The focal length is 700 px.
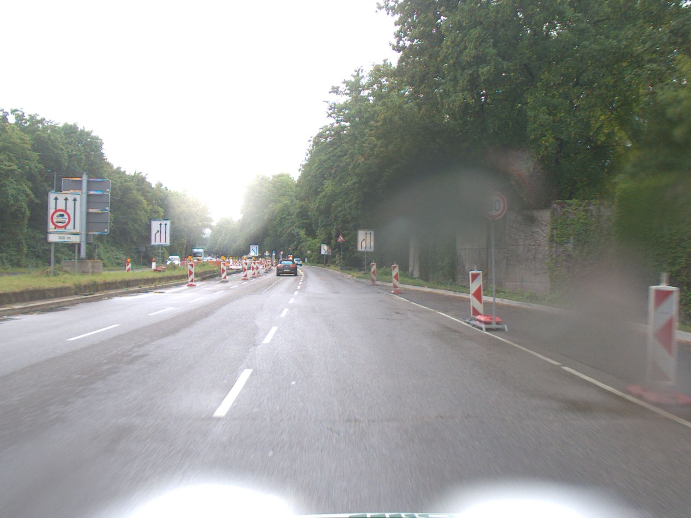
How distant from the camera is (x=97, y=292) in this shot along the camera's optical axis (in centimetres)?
2739

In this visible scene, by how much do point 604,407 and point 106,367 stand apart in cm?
656

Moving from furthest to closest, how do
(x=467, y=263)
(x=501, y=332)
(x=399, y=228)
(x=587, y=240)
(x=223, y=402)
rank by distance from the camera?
(x=399, y=228)
(x=467, y=263)
(x=587, y=240)
(x=501, y=332)
(x=223, y=402)

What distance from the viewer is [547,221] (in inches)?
1169

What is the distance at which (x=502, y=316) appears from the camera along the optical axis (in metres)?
19.3

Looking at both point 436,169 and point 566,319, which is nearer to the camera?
point 566,319

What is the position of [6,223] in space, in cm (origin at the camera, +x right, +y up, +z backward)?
(-3268, 327, -6840)

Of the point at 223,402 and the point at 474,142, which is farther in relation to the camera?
the point at 474,142

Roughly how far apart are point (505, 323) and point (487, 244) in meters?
18.9

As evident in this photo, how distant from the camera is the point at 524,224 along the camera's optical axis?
3056cm

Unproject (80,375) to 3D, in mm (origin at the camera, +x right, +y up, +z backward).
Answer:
(-3454, -1443, -9204)

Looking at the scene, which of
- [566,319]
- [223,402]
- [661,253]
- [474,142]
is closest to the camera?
[223,402]

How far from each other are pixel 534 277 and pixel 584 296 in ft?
15.1

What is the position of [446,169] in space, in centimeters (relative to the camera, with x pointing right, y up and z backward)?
(526, 442, -3594)

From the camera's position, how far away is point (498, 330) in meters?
16.1

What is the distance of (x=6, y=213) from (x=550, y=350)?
2573 inches

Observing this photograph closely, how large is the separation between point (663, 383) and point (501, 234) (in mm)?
26701

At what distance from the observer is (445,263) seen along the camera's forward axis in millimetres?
46638

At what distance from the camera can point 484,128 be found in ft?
110

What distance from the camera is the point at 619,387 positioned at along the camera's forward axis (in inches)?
339

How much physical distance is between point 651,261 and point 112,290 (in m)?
20.8

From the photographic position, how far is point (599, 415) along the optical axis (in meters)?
6.99

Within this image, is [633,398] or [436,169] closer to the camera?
[633,398]
